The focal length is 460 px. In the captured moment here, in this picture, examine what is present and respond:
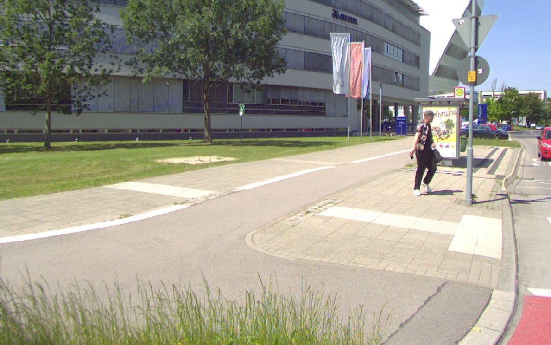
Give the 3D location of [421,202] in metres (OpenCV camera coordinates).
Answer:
(2.80, 0.53, 9.12)

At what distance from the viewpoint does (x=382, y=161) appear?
17.5m

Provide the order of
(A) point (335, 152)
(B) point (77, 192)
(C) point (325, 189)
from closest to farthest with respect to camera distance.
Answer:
(B) point (77, 192) → (C) point (325, 189) → (A) point (335, 152)

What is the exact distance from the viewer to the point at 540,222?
789 cm

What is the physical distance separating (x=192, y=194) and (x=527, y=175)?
1198 cm

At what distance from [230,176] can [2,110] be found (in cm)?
2566

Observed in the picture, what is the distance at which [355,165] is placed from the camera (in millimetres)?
15601

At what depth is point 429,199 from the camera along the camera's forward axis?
376 inches

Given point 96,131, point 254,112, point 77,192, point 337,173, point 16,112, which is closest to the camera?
point 77,192

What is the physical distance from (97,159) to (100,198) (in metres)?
6.45

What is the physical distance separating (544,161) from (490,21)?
14.0 meters

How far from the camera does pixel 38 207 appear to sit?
7.56 meters

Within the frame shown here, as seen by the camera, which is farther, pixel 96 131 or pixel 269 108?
pixel 269 108

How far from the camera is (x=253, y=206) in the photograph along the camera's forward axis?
8084mm

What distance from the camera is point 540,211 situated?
29.1ft

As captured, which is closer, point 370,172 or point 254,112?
point 370,172

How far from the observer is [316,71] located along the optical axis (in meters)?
44.6

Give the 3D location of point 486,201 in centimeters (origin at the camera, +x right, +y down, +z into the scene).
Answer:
(421, 54, 961)

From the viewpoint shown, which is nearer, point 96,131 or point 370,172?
point 370,172

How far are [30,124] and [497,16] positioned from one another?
3045 cm

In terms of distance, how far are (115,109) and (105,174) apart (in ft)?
77.7

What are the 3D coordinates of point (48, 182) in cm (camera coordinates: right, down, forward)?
(-506, 22, 999)

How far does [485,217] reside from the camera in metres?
8.04
